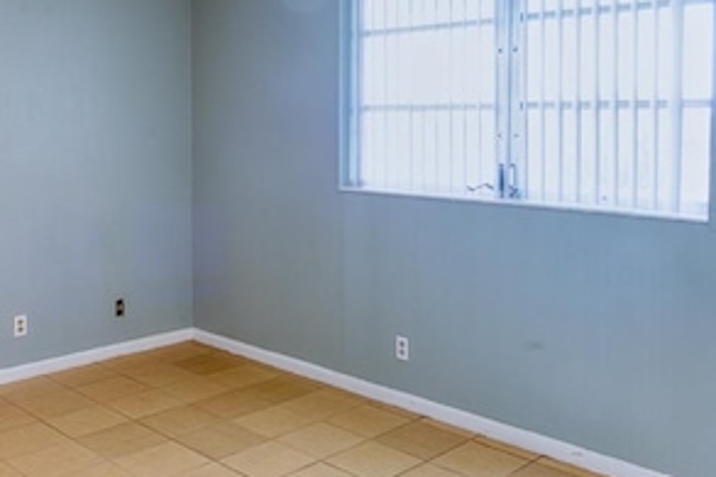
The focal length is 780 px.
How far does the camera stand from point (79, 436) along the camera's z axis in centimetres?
372

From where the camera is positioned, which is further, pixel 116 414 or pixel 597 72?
pixel 116 414

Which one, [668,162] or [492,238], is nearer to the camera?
[668,162]

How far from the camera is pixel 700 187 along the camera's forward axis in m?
3.04

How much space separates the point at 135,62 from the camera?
15.8 ft

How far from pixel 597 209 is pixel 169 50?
3.01m

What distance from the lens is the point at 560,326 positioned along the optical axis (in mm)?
3445

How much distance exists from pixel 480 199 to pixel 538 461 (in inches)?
45.8

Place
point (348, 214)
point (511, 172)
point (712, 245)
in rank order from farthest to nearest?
point (348, 214) > point (511, 172) > point (712, 245)

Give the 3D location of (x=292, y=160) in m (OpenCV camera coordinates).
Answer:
(-0.39, -0.47, 4.56)

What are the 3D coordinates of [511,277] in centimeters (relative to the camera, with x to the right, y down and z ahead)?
(69, 16, 359)

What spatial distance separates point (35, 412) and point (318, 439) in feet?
4.82

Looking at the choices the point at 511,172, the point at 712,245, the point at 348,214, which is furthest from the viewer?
the point at 348,214

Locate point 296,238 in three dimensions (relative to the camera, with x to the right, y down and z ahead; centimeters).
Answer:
(-36, -1, 459)

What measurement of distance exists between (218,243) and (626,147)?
279 centimetres

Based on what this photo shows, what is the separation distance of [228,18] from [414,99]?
5.10 feet

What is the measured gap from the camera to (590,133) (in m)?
3.28

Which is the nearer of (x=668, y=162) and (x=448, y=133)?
(x=668, y=162)

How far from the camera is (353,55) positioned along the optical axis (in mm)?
4216

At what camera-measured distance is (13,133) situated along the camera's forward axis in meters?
4.27

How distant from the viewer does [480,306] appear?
374 centimetres

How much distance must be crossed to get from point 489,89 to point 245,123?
1.79 meters

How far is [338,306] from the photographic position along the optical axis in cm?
440
